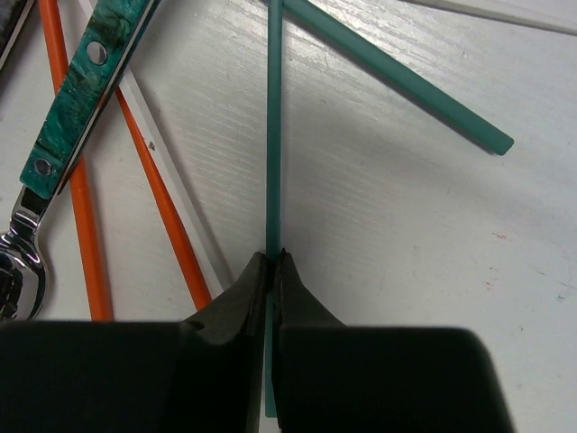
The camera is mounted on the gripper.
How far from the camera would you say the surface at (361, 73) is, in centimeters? Roughly 12 cm
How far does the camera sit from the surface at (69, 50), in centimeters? Roughly 13 cm
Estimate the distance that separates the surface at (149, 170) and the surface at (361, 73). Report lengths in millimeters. Roughly 87 mm
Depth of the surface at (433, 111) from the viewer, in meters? Roughly 0.13 m
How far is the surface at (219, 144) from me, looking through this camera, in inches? Roughly 5 in
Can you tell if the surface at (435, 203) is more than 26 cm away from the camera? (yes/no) No
